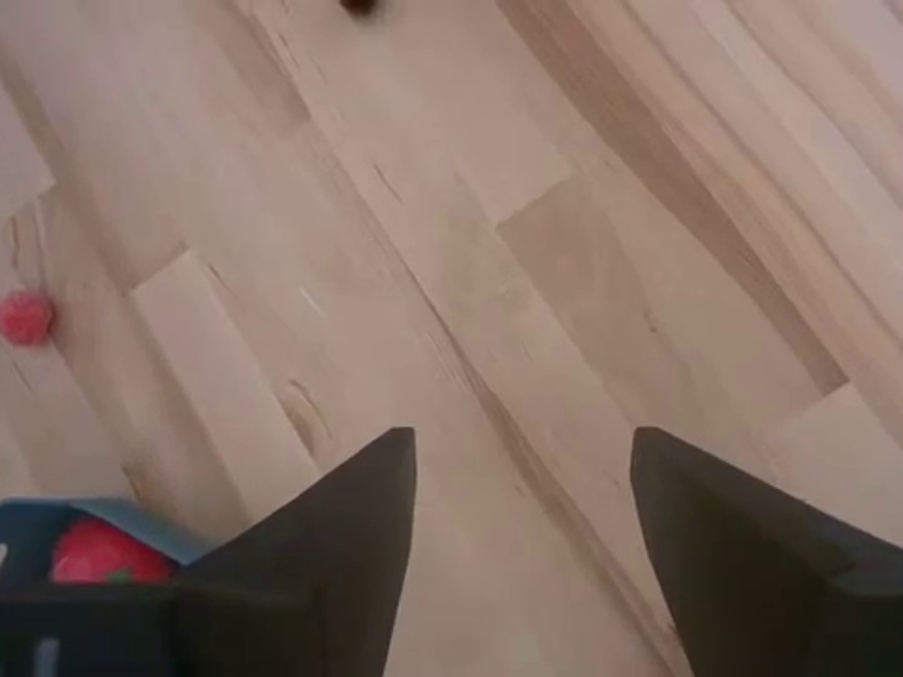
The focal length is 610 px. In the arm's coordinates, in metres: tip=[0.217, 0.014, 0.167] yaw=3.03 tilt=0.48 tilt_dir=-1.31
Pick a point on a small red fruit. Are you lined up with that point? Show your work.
Small red fruit: pixel (21, 313)
Where the gripper would land: (569, 413)
Offset right in the image ~ -0.282 m
Offset up in the image ~ 0.052 m
Image right, in the arm's axes = (cos(yaw), sin(yaw)) = (cos(3.03), sin(3.03)) = (-0.994, 0.111)
Image up, in the arm's axes = (-sin(yaw), cos(yaw)) = (-0.111, -0.994)
Move = offset right * image right + offset up * image up = -0.282 * (-0.994, 0.111) + 0.052 * (-0.111, -0.994) = (0.275, -0.083) m
Target = tip + move = (0.217, 0.014) + (0.275, -0.083) = (0.492, -0.069) m
Length of the move = sqrt(0.275**2 + (-0.083)**2) = 0.287 m
Lined up (within 0.02 m)? 0.287 >= 0.02, so no
